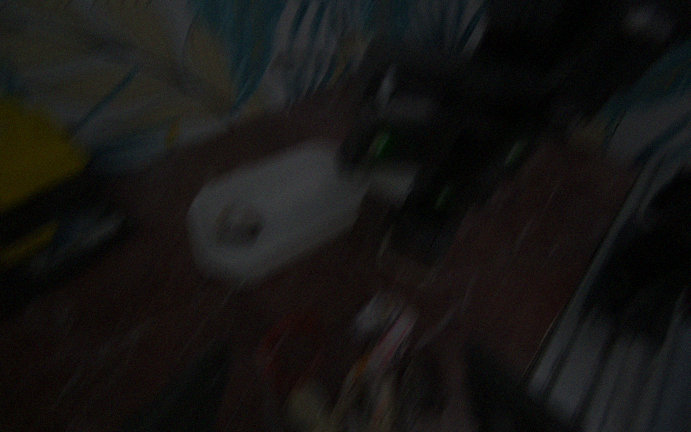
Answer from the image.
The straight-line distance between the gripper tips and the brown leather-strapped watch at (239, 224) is 329 millimeters.
